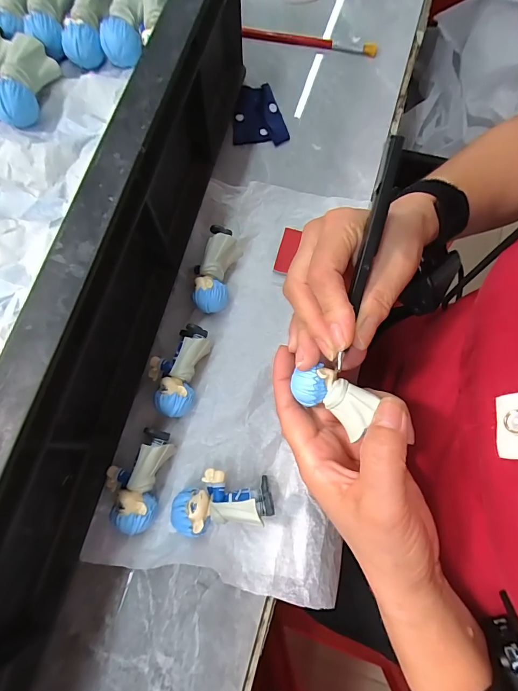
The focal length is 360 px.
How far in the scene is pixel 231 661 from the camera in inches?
8.13

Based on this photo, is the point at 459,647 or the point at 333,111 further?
the point at 333,111

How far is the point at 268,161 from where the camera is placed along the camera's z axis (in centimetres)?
31.6

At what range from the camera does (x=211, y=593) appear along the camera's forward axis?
0.218 m

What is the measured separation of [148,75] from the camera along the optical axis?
0.607 feet

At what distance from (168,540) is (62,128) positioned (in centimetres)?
28.3

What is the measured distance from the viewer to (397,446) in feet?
0.546

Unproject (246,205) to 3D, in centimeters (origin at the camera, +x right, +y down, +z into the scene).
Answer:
(-1.0, -11.5, 29.4)

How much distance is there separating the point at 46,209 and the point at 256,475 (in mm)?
221

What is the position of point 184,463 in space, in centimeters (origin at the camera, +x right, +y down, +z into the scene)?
(-4.9, 7.8, 23.6)

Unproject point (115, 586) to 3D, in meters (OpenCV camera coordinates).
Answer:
(-0.087, 0.147, 0.218)

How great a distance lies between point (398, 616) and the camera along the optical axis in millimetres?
177

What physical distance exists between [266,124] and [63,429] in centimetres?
29.5

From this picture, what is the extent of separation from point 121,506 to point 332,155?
31.8 cm

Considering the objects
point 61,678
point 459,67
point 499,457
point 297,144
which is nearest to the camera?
point 499,457

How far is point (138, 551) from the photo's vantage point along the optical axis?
0.725 feet

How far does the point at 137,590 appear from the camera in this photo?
21.9 centimetres

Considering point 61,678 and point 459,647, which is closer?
point 459,647

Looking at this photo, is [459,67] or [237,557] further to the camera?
[459,67]

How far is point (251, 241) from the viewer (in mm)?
292

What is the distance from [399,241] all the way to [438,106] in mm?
465

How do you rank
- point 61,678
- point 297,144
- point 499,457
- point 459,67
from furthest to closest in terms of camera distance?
1. point 459,67
2. point 297,144
3. point 61,678
4. point 499,457

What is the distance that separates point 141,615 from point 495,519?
204 millimetres
